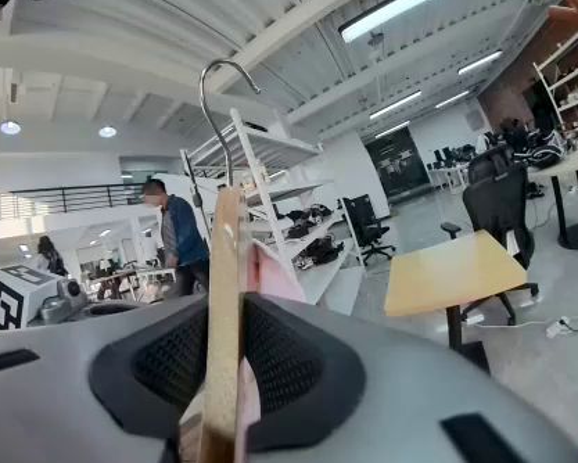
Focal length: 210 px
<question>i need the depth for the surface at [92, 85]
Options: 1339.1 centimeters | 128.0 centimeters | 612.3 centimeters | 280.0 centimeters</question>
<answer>280.0 centimeters</answer>
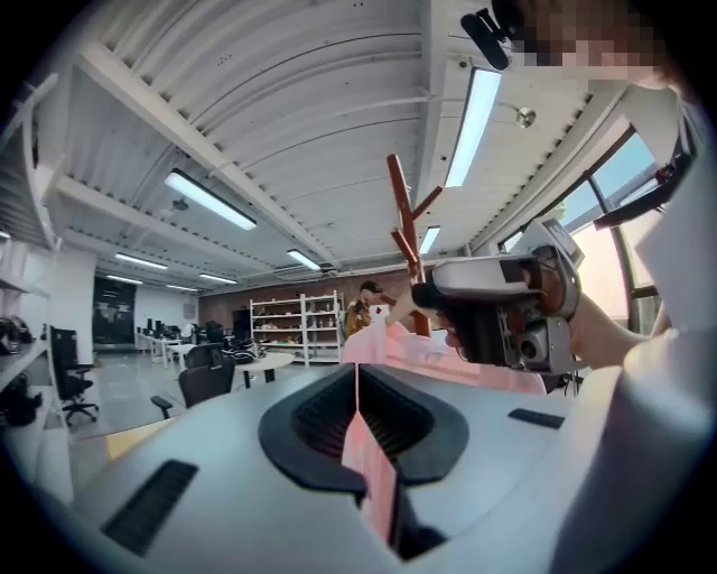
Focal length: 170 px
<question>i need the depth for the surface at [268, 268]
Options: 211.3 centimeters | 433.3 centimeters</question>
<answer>433.3 centimeters</answer>
